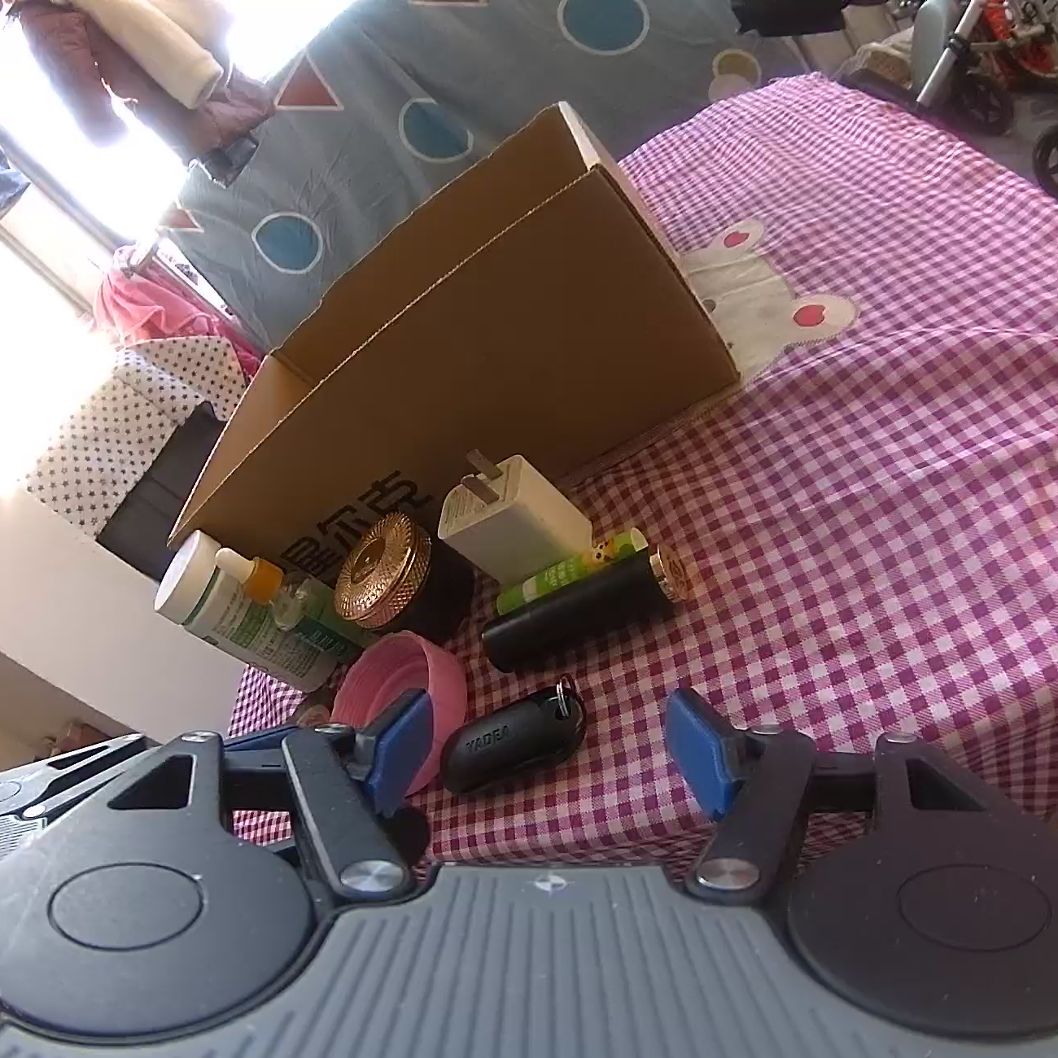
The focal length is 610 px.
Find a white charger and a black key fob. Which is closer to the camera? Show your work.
White charger: at (508, 519), depth ≈ 21.9 cm
Black key fob: at (535, 732), depth ≈ 19.5 cm
Comparison: 19.5 < 21.9
Closer: black key fob
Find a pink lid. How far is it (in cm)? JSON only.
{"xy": [400, 662], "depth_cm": 26.5}
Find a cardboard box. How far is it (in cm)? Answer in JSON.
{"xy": [531, 317], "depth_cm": 21.4}
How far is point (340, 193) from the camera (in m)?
1.349
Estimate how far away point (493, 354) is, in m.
0.226
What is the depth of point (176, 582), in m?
0.260
